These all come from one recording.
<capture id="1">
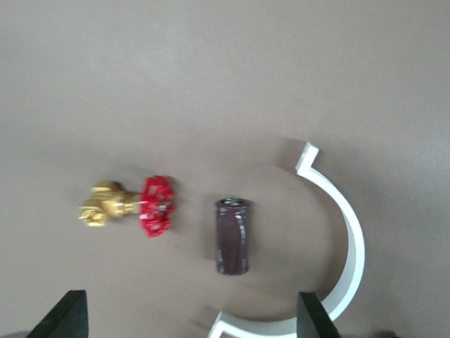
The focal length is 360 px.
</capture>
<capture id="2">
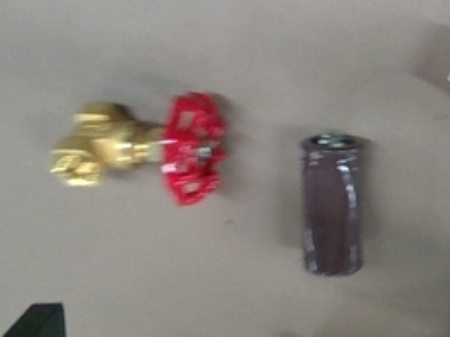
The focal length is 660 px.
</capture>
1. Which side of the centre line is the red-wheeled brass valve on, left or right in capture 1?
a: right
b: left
b
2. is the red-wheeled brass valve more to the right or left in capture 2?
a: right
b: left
b
